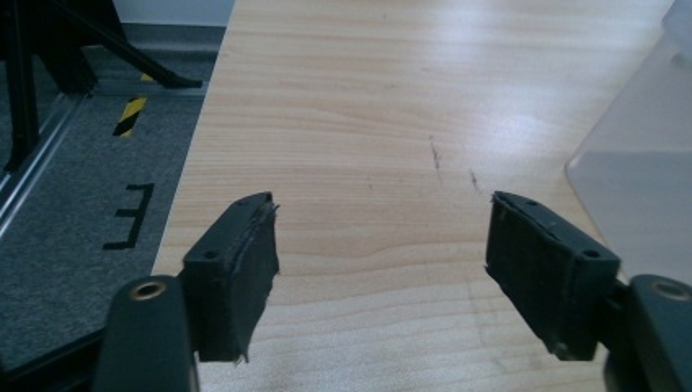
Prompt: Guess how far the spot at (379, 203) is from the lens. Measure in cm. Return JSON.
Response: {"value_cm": 19.7}

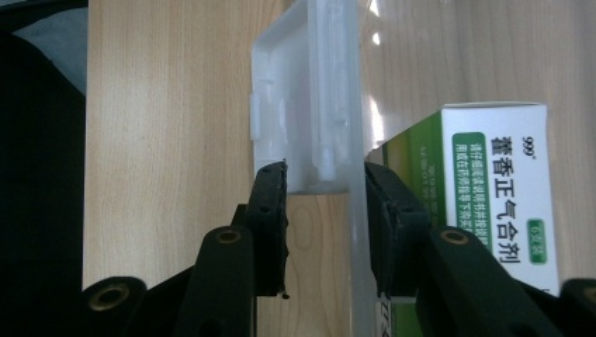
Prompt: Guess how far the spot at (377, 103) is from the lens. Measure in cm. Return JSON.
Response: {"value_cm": 17.9}

